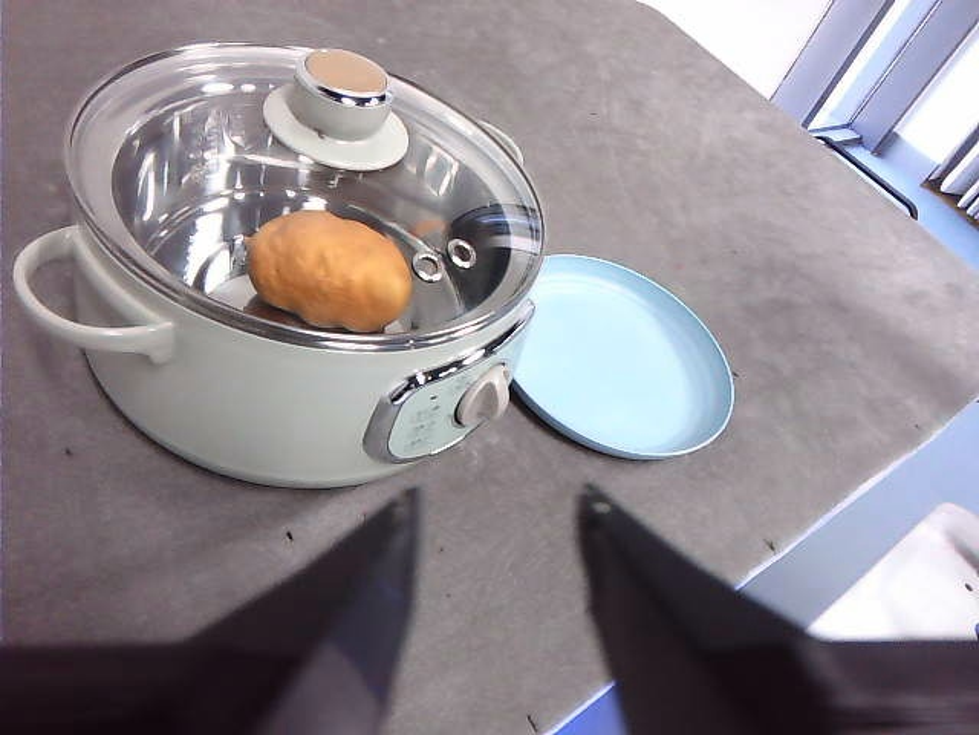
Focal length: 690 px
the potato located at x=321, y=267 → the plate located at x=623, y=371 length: 26 centimetres.
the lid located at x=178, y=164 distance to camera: 38 centimetres.
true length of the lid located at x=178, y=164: 24 centimetres.
